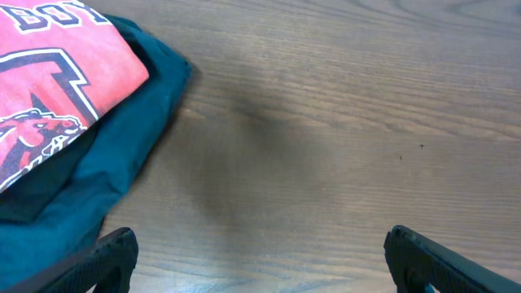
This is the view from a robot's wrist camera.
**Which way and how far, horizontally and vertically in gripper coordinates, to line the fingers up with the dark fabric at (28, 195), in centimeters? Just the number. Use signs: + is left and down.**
(18.7, 5.5)

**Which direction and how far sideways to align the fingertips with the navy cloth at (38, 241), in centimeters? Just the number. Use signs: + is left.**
17.7

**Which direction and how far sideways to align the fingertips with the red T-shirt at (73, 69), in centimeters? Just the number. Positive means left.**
13.9

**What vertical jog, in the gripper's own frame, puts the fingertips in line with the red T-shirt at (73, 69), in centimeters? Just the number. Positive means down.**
-3.9

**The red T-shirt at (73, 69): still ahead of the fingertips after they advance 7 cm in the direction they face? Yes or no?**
Yes.

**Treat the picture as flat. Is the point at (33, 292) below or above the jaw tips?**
Below.

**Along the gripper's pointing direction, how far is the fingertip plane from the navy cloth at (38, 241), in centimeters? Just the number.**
8.2

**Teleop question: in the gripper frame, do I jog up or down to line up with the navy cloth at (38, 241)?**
down

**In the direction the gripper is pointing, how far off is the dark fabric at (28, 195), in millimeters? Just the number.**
99

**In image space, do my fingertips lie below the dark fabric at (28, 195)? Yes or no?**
Yes.

